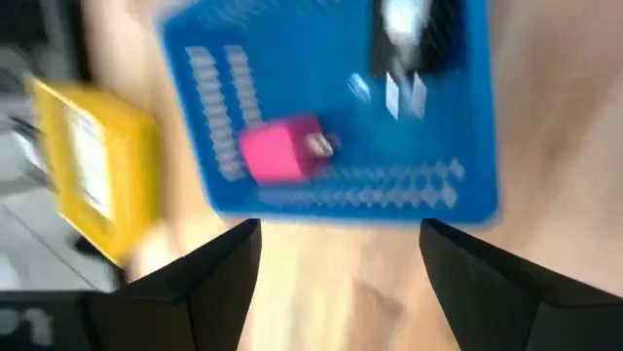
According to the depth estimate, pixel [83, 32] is 30.6 centimeters from the camera.
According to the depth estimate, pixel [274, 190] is 18.6 centimeters from the camera.
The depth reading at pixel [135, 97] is 30.2 centimeters.
